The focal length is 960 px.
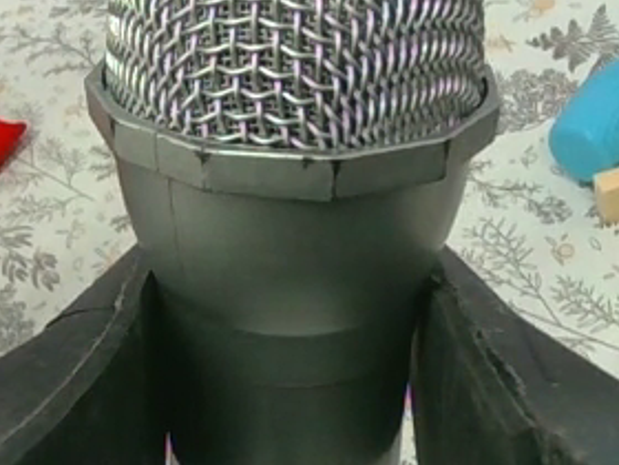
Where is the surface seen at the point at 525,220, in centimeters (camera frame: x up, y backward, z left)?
(0.7, -48.0, -10.7)

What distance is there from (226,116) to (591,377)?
4.4cm

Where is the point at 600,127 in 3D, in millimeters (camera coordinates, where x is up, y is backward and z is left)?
(50, -453, -138)

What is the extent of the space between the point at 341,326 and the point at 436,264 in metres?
0.019

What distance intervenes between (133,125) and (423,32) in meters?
0.032

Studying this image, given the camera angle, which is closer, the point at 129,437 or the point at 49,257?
the point at 129,437

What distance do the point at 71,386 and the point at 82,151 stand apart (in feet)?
1.748

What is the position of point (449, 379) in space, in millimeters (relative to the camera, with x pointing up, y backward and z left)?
(-15, -103, -15)

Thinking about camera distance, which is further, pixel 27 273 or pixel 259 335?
pixel 27 273

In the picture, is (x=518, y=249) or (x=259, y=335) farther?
(x=518, y=249)

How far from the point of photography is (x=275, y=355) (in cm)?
11.6

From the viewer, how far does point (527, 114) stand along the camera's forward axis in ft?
1.726

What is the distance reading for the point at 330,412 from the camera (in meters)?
0.121

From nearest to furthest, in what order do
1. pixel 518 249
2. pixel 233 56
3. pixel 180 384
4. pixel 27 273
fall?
pixel 233 56 → pixel 180 384 → pixel 518 249 → pixel 27 273

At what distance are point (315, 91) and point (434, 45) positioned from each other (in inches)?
0.57

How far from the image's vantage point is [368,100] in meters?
0.098

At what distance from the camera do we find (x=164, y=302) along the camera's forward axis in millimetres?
121

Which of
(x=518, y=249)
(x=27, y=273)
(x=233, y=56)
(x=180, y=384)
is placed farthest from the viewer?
(x=27, y=273)

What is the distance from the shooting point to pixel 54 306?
0.526 meters

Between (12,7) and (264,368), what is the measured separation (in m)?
0.694

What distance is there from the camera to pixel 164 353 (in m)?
0.123

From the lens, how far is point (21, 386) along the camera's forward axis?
0.090 m

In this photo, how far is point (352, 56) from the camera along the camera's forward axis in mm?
96
